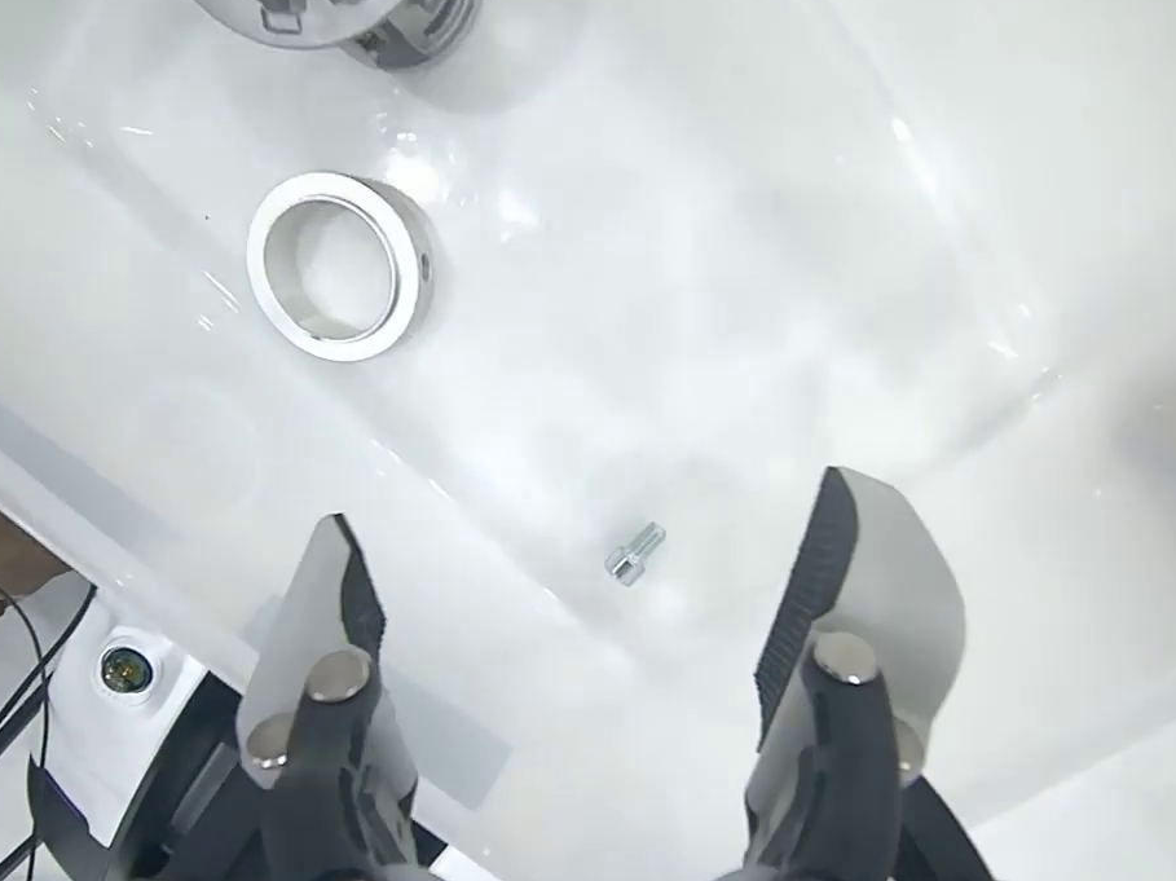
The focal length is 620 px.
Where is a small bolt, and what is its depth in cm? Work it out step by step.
Position in the image: (635, 549)
Endpoints: (614, 577), (663, 527)
Apparent size = √((663 - 614)² + (577 - 527)²) = 70 px
Actual size ≈ 2.4 cm
Depth = focal length · actual size / apparent size = 620 · 2.4 / 70 = 21.3 cm
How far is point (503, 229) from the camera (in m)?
0.177
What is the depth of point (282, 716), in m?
0.081
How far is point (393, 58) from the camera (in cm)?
15.6
